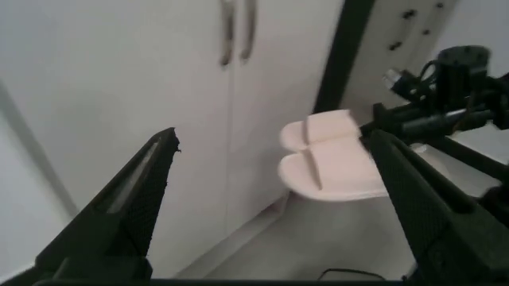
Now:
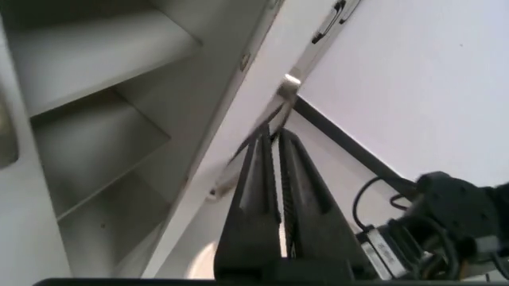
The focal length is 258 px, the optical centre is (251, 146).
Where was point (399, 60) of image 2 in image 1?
out of view
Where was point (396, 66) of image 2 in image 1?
out of view
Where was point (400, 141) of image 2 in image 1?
out of view
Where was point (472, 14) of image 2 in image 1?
out of view
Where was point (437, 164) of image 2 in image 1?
out of view
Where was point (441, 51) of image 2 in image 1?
out of view
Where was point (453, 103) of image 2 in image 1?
out of view
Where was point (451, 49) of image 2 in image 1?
out of view
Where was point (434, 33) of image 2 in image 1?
out of view
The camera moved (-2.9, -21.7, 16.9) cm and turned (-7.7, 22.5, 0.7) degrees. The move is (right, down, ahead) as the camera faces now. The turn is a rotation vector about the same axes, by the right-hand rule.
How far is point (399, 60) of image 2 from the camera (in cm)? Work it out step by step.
Same point in image 1: out of view, so can't triangulate
Depth: about 111.4 cm
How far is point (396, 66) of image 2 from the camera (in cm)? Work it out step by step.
Same point in image 1: out of view, so can't triangulate
Depth: about 112.9 cm
